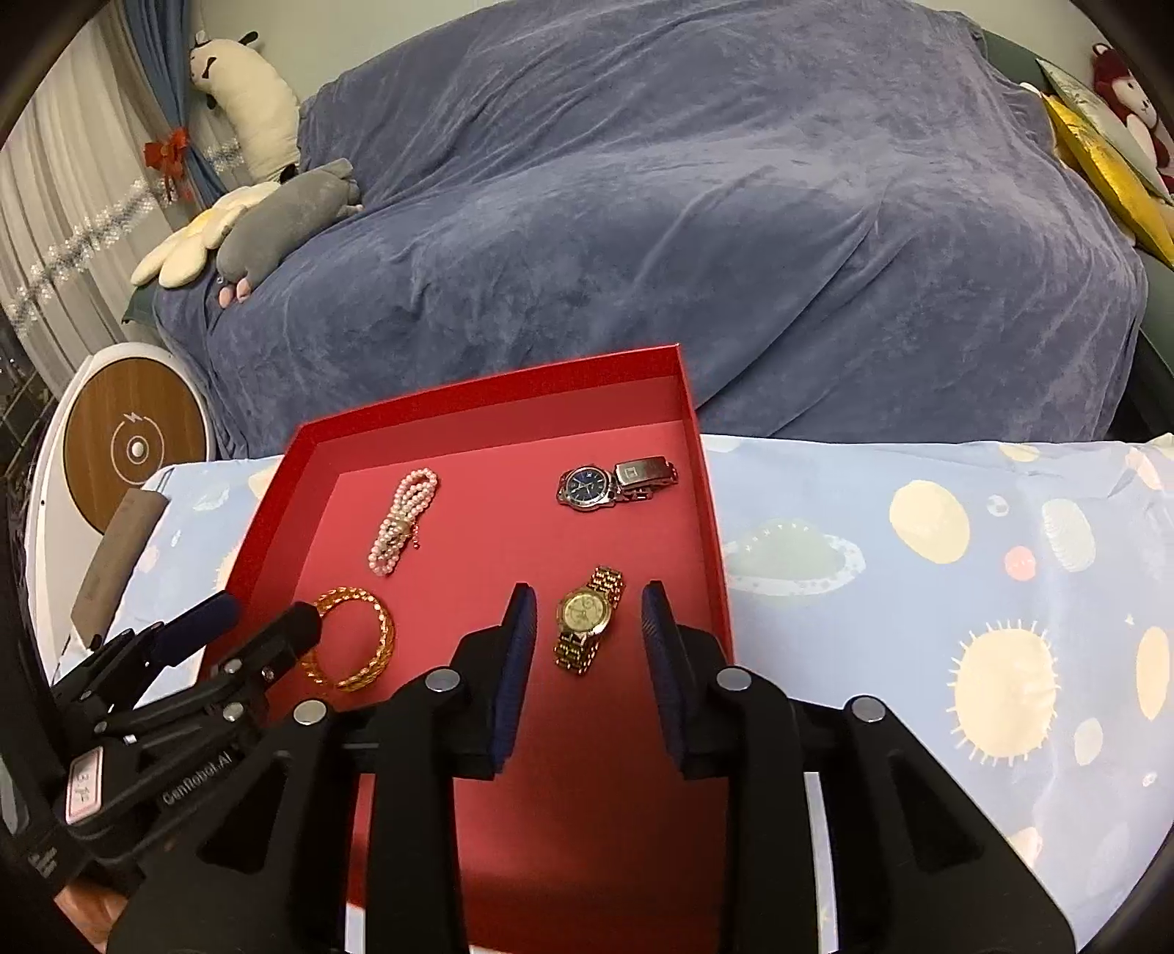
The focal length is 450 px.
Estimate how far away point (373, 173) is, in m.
0.942
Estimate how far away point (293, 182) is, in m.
0.782
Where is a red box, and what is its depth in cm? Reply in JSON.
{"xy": [588, 849], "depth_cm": 12.2}
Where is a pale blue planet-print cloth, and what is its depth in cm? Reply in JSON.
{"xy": [939, 581], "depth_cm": 15.3}
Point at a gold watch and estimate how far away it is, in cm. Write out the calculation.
Position in the image: (585, 610)
Endpoints: (560, 667), (604, 566)
Span in the image = sqrt((604 - 560)^2 + (667 - 566)^2) = 110 px
Actual span ≈ 4.5 cm
Distance from the camera = focal length * actual span / span in the image = 450 * 4.5 / 110 = 18.4 cm
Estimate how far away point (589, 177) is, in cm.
58.4
